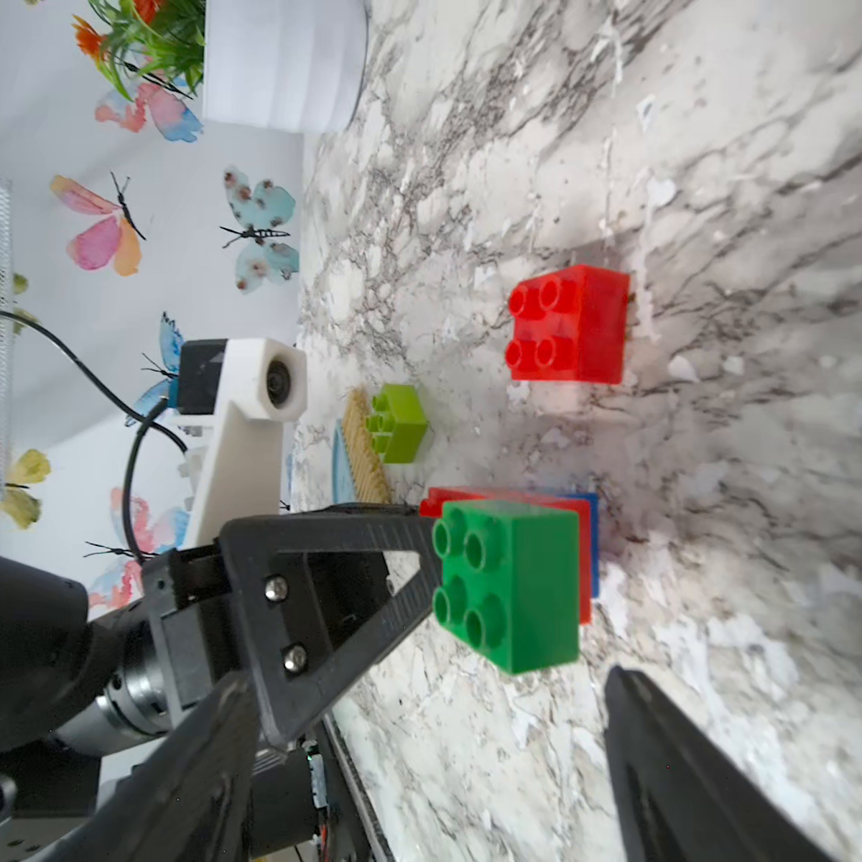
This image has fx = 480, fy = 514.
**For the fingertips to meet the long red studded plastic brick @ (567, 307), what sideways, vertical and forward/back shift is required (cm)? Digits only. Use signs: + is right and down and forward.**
(4.3, -5.4, 8.1)

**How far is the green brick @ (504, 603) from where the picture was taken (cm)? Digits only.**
10.5

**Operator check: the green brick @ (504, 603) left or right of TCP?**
right

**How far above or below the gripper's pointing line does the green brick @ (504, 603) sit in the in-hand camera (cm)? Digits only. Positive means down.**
-0.9

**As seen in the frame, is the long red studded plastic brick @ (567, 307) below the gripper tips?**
no

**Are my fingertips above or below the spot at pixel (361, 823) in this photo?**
above

